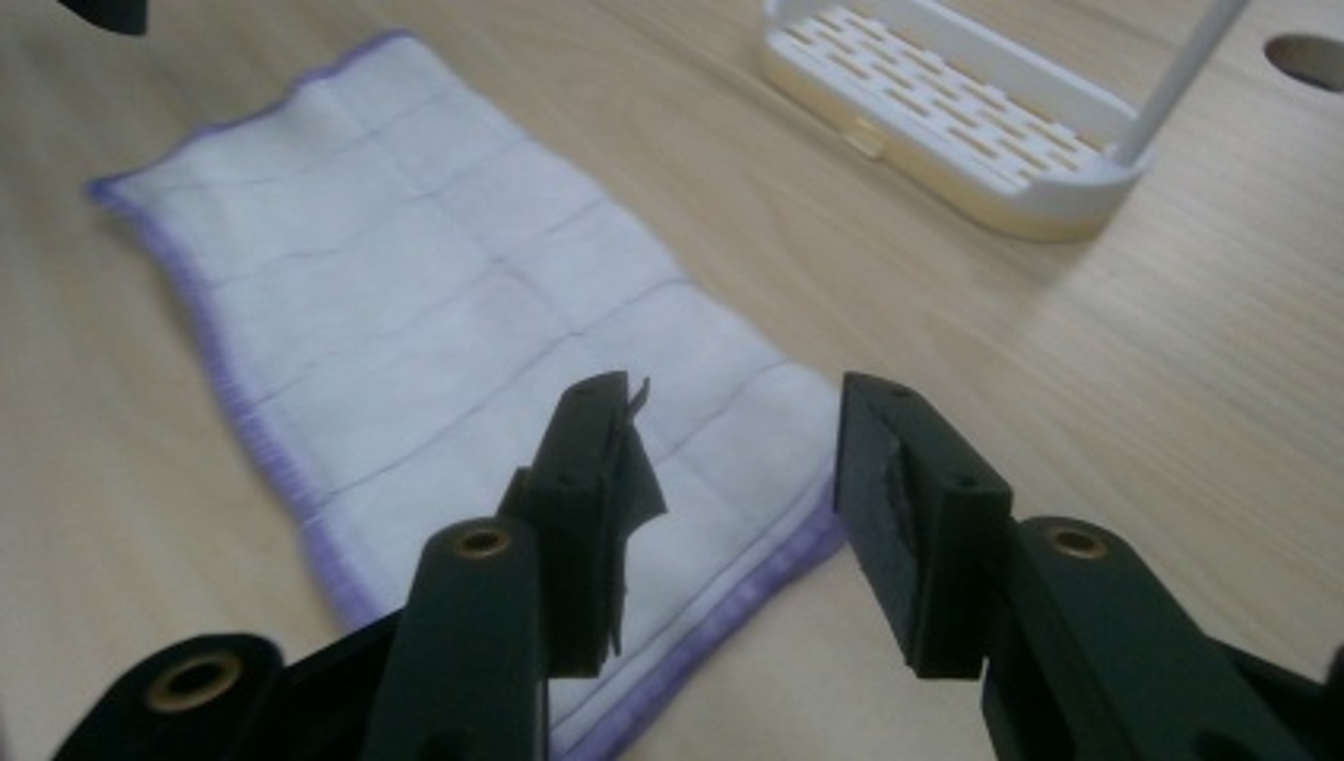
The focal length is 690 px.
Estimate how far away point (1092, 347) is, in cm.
21.5
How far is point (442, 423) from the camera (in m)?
0.20
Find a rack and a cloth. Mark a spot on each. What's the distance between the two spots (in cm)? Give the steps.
Rack: pixel (965, 122), depth ≈ 26.2 cm
Cloth: pixel (445, 347), depth ≈ 21.4 cm
Offset across the image ≈ 20.2 cm
Depth offset = 26.2 − 21.4 = 4.8 cm
Total distance = √(offset across the image² + depth offset²) = √(20.2² + 4.8²) = 20.8 cm
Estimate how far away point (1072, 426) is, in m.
0.20
